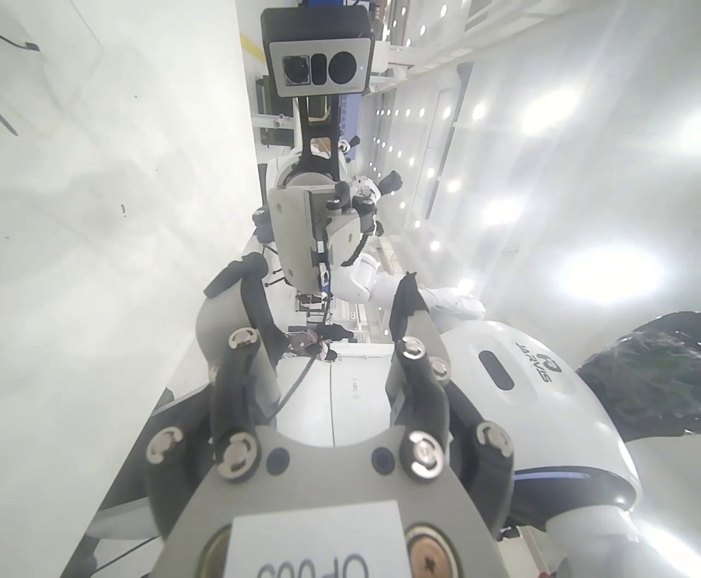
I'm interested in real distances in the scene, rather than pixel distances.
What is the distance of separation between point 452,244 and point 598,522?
5.698m

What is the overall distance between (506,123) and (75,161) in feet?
18.905

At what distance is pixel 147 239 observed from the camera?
0.280 m

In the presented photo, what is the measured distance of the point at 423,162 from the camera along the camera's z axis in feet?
19.518

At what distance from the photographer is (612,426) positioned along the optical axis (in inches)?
14.03

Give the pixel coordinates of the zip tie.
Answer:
(303, 375)

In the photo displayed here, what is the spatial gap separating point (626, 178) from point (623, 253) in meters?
0.909

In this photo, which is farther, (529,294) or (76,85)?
(529,294)

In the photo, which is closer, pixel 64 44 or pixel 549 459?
pixel 64 44

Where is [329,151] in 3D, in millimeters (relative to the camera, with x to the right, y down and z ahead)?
(-7, -130, 234)

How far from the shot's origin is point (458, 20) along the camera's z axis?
4439mm

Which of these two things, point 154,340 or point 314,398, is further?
point 314,398

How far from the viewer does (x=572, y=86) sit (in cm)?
337.4

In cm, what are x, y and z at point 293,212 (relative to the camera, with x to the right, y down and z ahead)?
(-2.3, -3.9, 12.7)

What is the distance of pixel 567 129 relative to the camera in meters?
3.455

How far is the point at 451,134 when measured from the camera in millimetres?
5279

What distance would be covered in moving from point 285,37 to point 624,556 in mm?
578

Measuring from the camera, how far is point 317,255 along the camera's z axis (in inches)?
5.08
